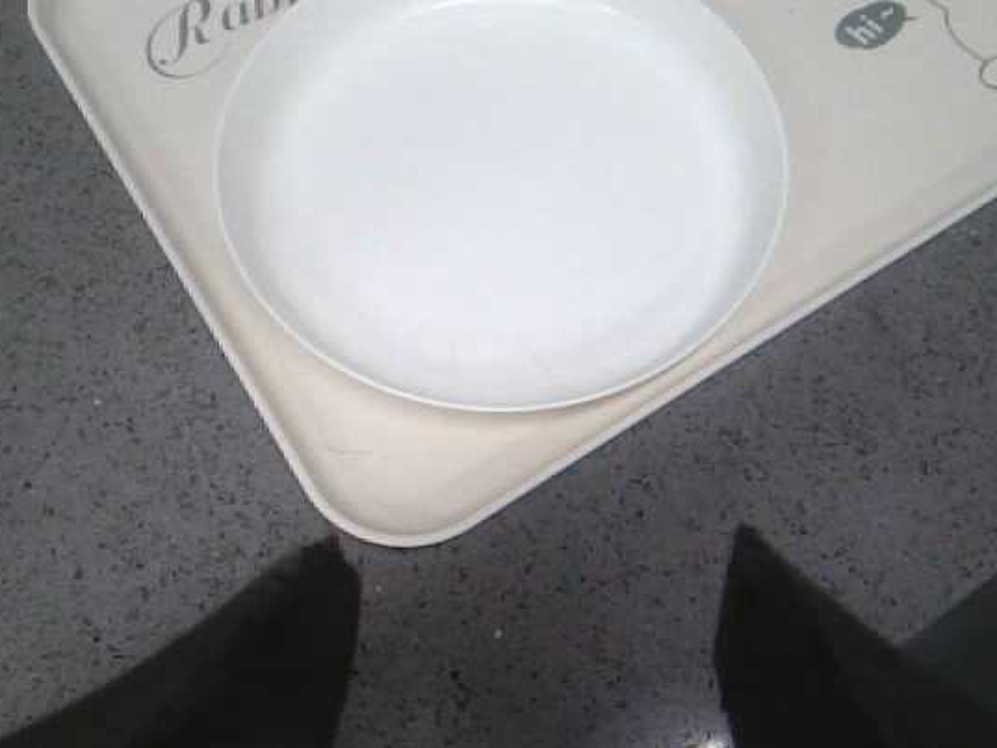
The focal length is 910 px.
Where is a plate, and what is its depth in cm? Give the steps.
Position in the image: (502, 186)
Edges: (220, 206), (784, 206)
Span in pixels = 784 - 220 = 564 px
True span ≈ 18.2 cm
Distance from the camera = focal length * true span / span in pixels = 910 * 18.2 / 564 = 29.4 cm
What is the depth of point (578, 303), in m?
0.297
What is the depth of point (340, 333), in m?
0.288
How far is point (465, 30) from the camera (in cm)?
33.9
